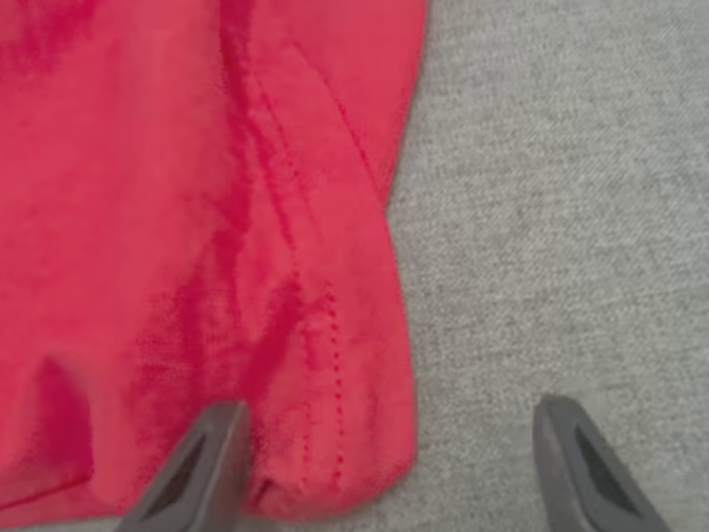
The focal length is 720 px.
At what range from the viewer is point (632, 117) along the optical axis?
13.6 cm

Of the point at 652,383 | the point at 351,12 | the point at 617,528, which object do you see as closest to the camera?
the point at 617,528

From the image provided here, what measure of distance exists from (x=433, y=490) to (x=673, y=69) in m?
0.096

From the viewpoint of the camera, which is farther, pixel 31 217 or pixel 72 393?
pixel 31 217

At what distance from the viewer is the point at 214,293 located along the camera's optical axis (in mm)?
120

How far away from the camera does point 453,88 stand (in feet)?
0.501

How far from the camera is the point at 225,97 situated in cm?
14.6

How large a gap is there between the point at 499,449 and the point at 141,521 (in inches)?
1.96

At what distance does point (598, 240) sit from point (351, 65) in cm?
6.7

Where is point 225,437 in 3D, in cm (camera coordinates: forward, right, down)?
(10.1, -1.8, 2.4)

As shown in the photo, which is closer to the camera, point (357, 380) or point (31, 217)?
point (357, 380)

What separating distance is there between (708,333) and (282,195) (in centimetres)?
7.6

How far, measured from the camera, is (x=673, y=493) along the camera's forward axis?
9.1 centimetres

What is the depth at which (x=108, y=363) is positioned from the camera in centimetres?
11.2

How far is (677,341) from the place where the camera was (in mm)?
105

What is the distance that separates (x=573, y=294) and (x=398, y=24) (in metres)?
0.077

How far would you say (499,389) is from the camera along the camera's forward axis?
0.351ft

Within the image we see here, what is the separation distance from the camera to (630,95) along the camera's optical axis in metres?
0.140

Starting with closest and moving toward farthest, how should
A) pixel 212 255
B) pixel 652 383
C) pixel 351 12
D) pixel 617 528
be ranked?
pixel 617 528 → pixel 652 383 → pixel 212 255 → pixel 351 12

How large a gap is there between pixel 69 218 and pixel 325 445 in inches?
2.65

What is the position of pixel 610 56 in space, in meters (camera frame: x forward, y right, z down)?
(0.148, 0.051, -0.041)

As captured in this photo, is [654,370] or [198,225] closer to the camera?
[654,370]

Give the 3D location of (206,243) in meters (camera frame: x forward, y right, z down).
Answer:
(0.123, -0.024, -0.003)
